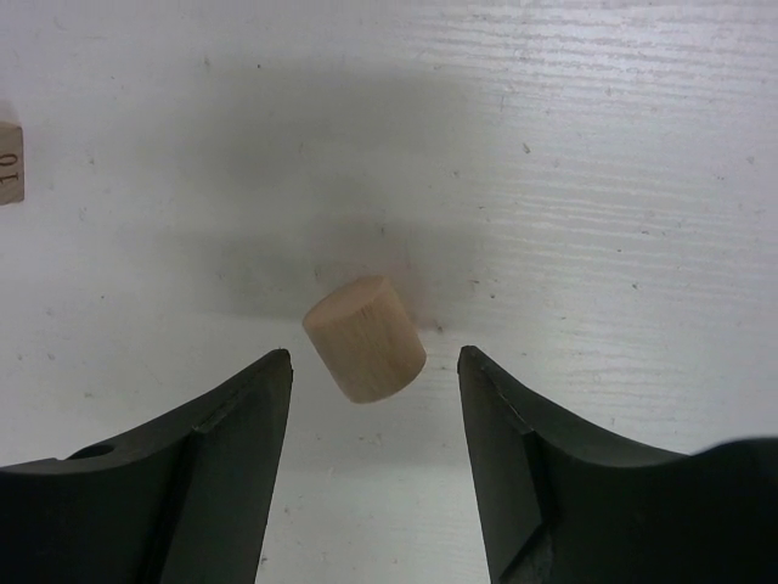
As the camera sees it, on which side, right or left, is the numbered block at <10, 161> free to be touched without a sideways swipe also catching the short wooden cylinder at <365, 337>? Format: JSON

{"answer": "left"}

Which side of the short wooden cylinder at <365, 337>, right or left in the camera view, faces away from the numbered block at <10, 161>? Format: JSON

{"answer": "right"}

